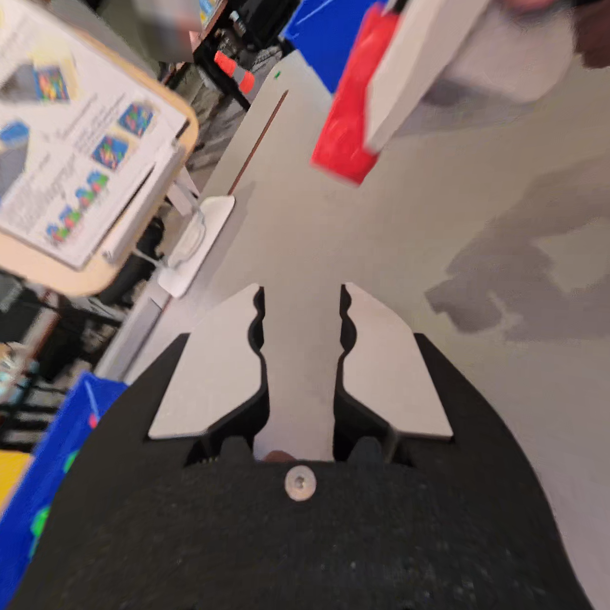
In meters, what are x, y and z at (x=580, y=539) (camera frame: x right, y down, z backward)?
(0.124, 0.106, -0.115)

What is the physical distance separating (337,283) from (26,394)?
274.3cm

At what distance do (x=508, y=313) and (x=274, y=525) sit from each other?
0.18 meters

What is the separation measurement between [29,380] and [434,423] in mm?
2872

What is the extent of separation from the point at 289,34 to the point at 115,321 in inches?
101.24

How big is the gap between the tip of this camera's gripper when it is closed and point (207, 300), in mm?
310

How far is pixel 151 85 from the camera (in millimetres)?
386

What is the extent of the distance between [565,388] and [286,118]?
1.892 feet

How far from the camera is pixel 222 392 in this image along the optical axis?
0.233ft

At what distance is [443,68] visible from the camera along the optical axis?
0.283 feet

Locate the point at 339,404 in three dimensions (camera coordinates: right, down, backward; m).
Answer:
(0.010, 0.028, -0.073)

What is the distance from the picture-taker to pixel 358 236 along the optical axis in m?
0.27

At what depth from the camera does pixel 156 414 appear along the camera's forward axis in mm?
65

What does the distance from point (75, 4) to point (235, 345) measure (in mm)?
8631

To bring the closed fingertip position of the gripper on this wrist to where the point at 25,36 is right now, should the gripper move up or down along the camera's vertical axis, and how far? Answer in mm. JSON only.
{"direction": "up", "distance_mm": 351}

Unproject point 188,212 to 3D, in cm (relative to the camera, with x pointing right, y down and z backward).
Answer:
(-97.3, -76.9, -213.2)

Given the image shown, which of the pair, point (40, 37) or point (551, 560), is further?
point (40, 37)

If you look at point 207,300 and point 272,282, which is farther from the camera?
point 207,300

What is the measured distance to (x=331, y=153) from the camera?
0.12m

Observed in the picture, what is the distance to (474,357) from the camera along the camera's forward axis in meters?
0.17

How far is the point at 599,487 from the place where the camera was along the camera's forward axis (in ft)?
0.39

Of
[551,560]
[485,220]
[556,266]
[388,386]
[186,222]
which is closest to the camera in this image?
[551,560]

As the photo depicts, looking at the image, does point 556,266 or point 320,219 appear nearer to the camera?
point 556,266

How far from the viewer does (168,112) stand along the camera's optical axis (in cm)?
39.3

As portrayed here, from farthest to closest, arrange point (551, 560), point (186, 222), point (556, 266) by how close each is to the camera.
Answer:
point (186, 222), point (556, 266), point (551, 560)

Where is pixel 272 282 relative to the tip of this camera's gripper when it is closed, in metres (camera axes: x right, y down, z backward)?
(-0.041, -0.020, -0.184)

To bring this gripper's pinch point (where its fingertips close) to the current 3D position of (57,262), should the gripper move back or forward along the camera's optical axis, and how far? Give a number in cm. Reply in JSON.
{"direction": "forward", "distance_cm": 21.6}
